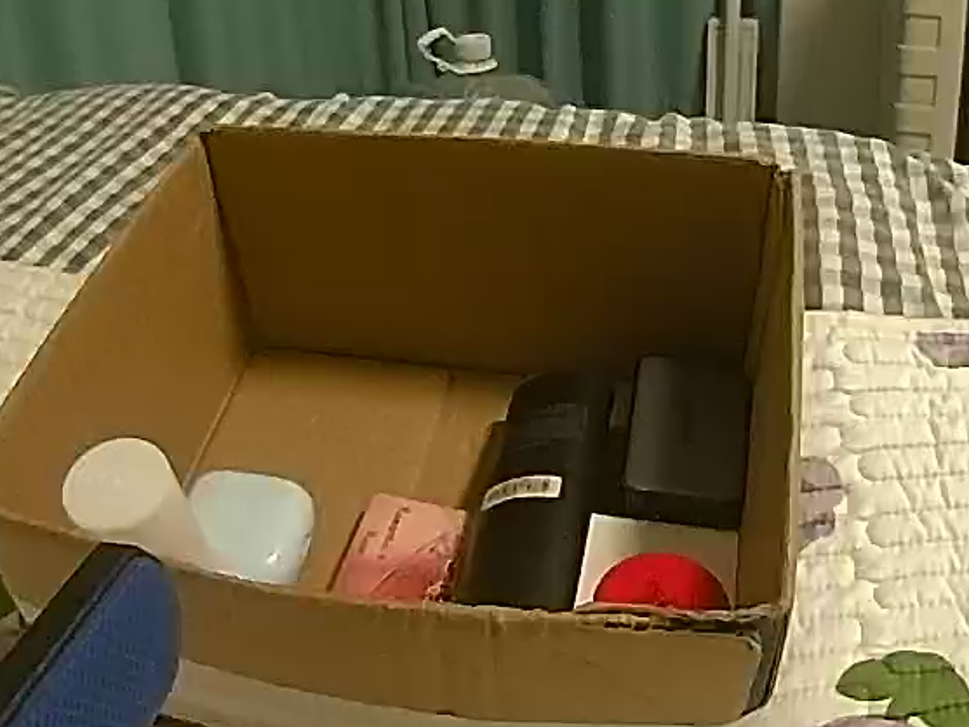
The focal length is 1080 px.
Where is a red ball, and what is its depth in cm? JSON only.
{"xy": [646, 573], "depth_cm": 27.0}
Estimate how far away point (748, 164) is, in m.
0.36
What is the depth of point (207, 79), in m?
1.73
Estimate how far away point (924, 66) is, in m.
1.75
